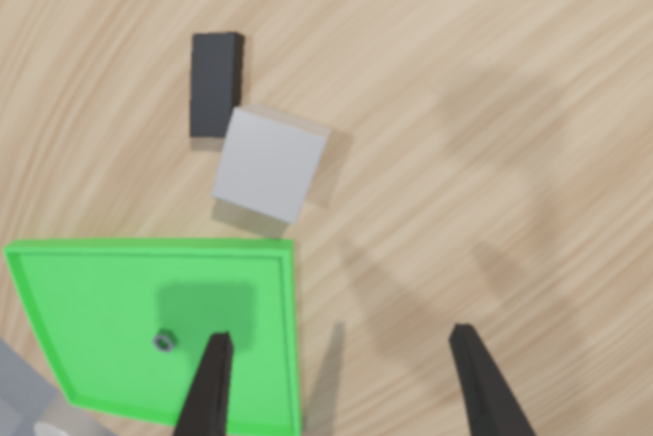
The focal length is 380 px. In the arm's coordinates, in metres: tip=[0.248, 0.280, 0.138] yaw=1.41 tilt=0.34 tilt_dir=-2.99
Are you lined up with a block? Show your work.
Block: pixel (269, 161)
Where the gripper would land: (347, 213)
Offset right in the picture: about -0.034 m
Offset up in the picture: about 0.039 m
Picture right, in the arm's axes = (cos(yaw), sin(yaw)) = (cos(1.41), sin(1.41)) = (0.160, 0.987)
Picture up, in the arm's axes = (-sin(yaw), cos(yaw)) = (-0.987, 0.160)
Move = offset right * picture right + offset up * picture up = -0.034 * (0.160, 0.987) + 0.039 * (-0.987, 0.160) = (-0.044, -0.027) m
Goal = tip + move = (0.248, 0.280) + (-0.044, -0.027) = (0.204, 0.253) m
Distance to move = sqrt((-0.044)^2 + (-0.027)^2) = 0.052 m
Lined up (within 0.02 m)? 0.052 >= 0.02, so no
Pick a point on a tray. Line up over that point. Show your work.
Tray: pixel (177, 294)
Where the gripper would land: (347, 213)
Offset right in the picture: about -0.113 m
Offset up in the picture: about -0.057 m
Picture right, in the arm's axes = (cos(yaw), sin(yaw)) = (cos(1.41), sin(1.41)) = (0.160, 0.987)
Picture up, in the arm's axes = (-sin(yaw), cos(yaw)) = (-0.987, 0.160)
Move = offset right * picture right + offset up * picture up = -0.113 * (0.160, 0.987) + (-0.057) * (-0.987, 0.160) = (0.038, -0.121) m
Goal = tip + move = (0.248, 0.280) + (0.038, -0.121) = (0.286, 0.159) m
Distance to move = sqrt(0.038^2 + (-0.121)^2) = 0.127 m
Lined up before the move (within 0.02 m)? 0.127 >= 0.02, so no
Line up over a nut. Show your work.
Nut: pixel (163, 343)
Where the gripper would land: (347, 213)
Offset right in the picture: about -0.135 m
Offset up in the picture: about -0.099 m
Picture right, in the arm's axes = (cos(yaw), sin(yaw)) = (cos(1.41), sin(1.41)) = (0.160, 0.987)
Picture up, in the arm's axes = (-sin(yaw), cos(yaw)) = (-0.987, 0.160)
Move = offset right * picture right + offset up * picture up = -0.135 * (0.160, 0.987) + (-0.099) * (-0.987, 0.160) = (0.076, -0.149) m
Goal = tip + move = (0.248, 0.280) + (0.076, -0.149) = (0.324, 0.131) m
Distance to move = sqrt(0.076^2 + (-0.149)^2) = 0.167 m
Lined up before the move (within 0.02 m)? 0.167 >= 0.02, so no
